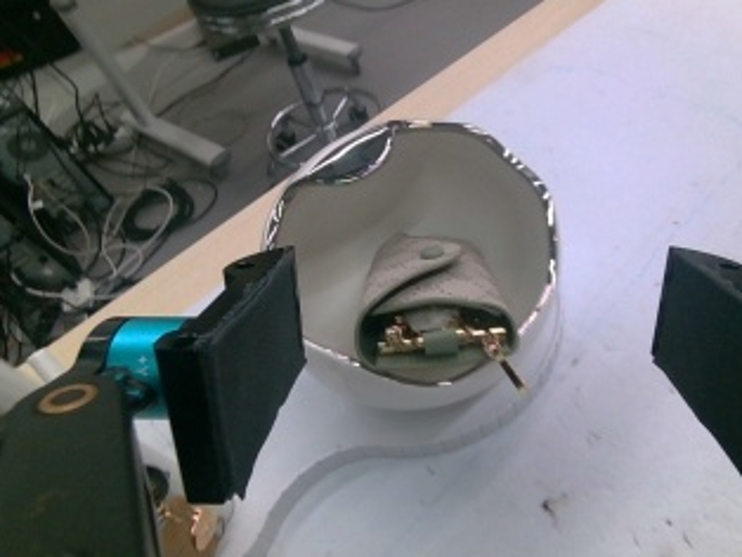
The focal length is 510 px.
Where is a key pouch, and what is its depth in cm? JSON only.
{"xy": [433, 308], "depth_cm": 19.4}
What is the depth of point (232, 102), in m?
1.708
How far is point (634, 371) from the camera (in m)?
0.265
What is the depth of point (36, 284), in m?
1.243
